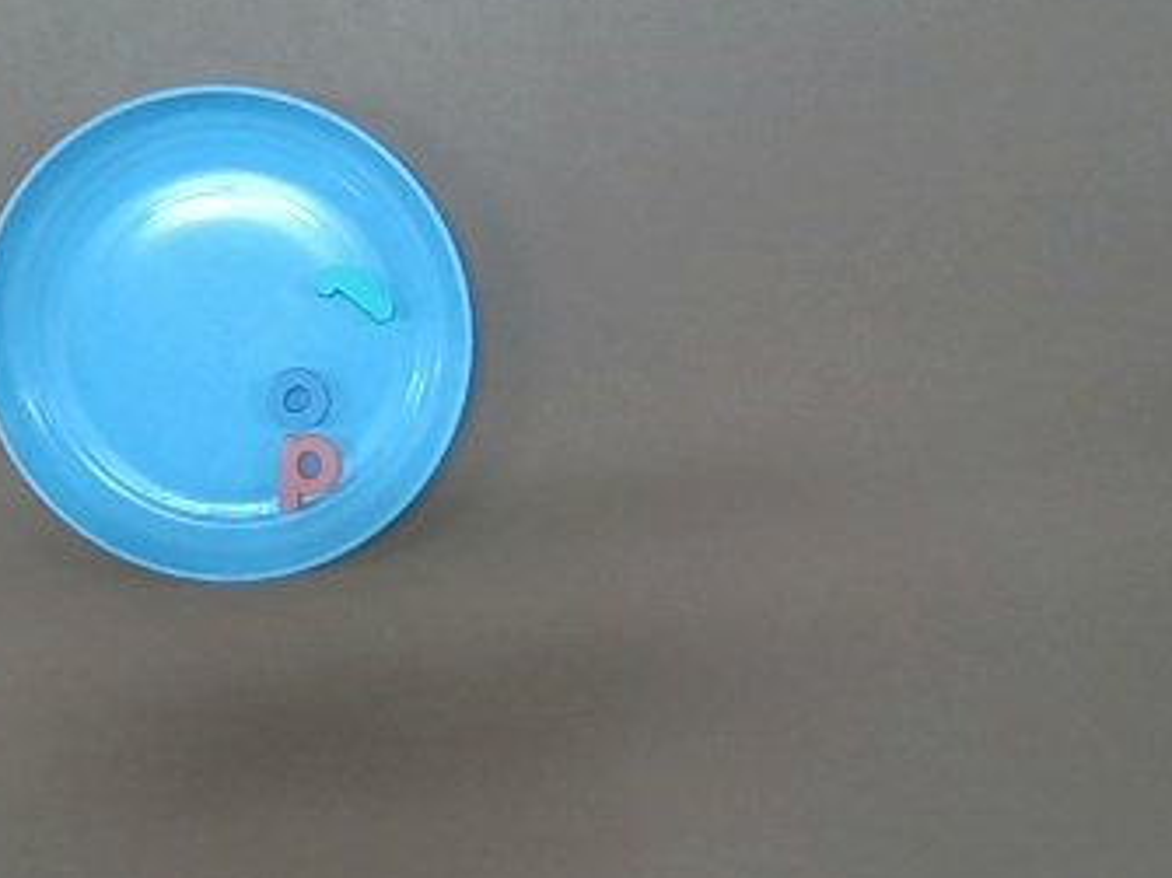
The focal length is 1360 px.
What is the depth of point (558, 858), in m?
0.614
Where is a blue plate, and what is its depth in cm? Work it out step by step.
Pixel: (225, 288)
Edge pixels: (223, 89), (223, 578)
Apparent size = 578 - 89 = 489 px
True size ≈ 19.6 cm
Depth = focal length × true size / apparent size = 1360 × 19.6 / 489 = 54.5 cm
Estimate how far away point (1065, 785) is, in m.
0.615
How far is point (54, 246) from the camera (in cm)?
54.4
